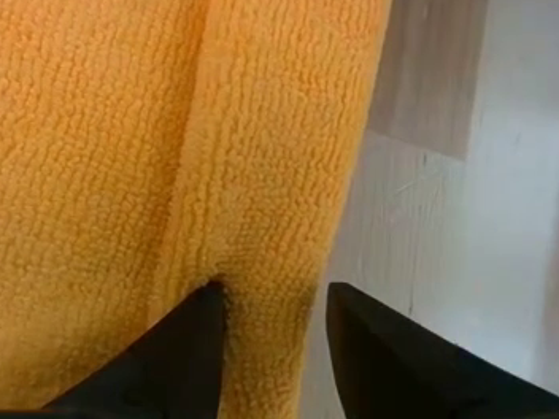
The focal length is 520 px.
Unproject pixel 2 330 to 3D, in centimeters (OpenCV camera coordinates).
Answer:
(-5.1, 2.2, 8.9)

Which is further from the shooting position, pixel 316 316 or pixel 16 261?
pixel 316 316

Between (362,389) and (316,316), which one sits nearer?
(362,389)

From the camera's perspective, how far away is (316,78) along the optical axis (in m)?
0.102

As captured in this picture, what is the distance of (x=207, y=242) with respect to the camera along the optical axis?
0.097 meters

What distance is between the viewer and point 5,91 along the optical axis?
3.45 inches

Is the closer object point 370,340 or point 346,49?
point 370,340

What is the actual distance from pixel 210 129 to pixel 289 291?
0.114 feet

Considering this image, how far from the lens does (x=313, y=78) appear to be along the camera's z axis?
0.332ft

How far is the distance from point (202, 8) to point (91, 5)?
2.2cm

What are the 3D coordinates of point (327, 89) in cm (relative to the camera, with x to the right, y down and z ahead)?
(0.9, -2.3, 10.2)

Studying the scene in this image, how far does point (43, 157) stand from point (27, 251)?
17mm

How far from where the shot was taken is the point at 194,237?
97mm

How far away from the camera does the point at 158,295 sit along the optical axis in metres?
0.098

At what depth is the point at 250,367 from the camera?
10.1 cm

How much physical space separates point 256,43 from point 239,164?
0.023m

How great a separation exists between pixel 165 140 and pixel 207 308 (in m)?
0.034

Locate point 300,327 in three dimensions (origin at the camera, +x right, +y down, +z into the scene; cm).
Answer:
(0.4, 2.3, 10.3)

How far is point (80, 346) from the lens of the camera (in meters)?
0.094

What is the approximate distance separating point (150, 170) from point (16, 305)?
0.116 feet

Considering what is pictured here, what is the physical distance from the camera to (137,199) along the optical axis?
97 millimetres
